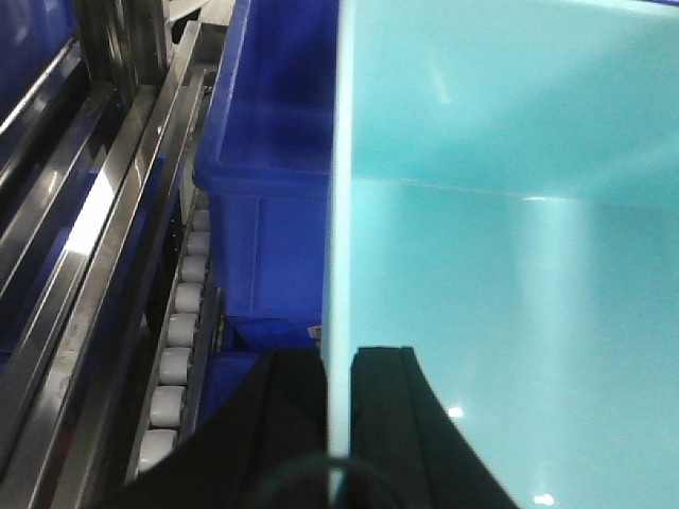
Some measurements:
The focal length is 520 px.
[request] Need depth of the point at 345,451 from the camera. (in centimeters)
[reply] Approximately 8.4 centimeters.
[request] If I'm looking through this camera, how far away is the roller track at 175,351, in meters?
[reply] It's roughly 0.464 meters from the lens.
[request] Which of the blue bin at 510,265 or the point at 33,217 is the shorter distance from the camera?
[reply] The blue bin at 510,265 is the nearer one.
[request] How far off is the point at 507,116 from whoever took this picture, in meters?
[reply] Estimated at 0.237 meters.
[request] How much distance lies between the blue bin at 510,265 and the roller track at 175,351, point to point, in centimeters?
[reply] Approximately 32.8 centimeters.
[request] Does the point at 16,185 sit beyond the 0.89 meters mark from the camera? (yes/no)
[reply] no
